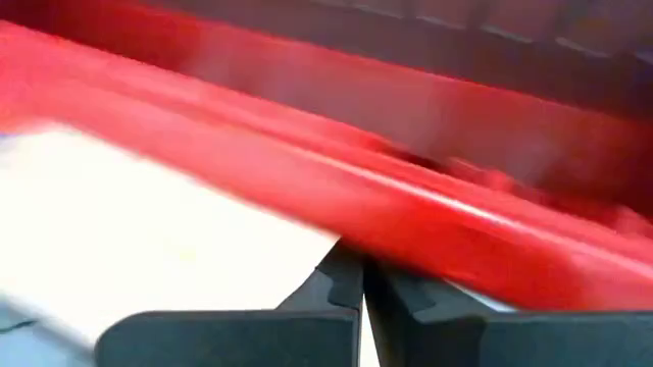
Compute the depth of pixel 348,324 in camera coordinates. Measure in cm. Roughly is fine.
4cm
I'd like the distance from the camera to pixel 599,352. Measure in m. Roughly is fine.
0.04m
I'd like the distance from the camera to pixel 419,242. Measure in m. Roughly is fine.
0.07m
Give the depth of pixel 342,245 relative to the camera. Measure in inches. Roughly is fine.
3in
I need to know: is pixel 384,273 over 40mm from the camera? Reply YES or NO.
YES
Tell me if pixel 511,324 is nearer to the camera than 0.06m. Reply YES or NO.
YES
